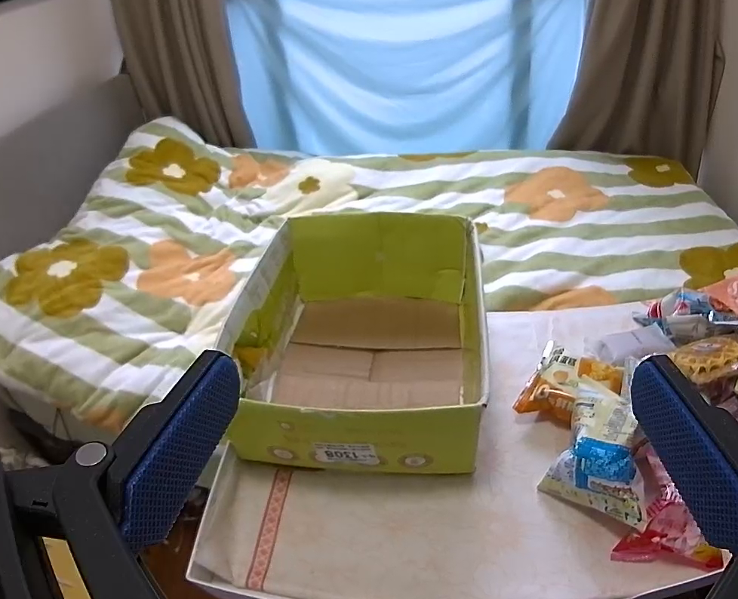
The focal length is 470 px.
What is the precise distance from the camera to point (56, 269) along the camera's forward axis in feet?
3.391

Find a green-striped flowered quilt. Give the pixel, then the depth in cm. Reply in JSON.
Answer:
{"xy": [558, 196], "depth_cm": 128.0}

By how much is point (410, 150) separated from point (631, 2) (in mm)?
1022

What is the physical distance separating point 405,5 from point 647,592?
1807mm

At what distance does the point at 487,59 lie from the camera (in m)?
1.525

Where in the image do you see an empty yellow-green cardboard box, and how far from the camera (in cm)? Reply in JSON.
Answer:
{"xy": [363, 427], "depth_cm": 41.6}

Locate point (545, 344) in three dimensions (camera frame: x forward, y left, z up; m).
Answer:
(0.614, -0.242, -0.067)

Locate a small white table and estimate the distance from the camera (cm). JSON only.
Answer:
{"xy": [408, 548], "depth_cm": 41.6}

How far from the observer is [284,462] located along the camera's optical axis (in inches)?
18.99

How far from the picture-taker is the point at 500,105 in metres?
1.609

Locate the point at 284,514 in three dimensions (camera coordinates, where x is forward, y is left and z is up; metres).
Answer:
(0.458, 0.096, -0.232)

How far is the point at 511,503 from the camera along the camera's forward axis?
44.1cm

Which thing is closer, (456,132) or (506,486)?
(506,486)

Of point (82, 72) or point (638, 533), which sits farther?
point (82, 72)

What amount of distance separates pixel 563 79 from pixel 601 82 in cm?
16.8

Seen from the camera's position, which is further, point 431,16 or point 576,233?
point 431,16

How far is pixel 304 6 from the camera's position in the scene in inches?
59.82

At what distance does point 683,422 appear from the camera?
88 mm

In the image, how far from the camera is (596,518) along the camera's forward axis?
40.3cm

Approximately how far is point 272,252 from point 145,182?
98.8cm
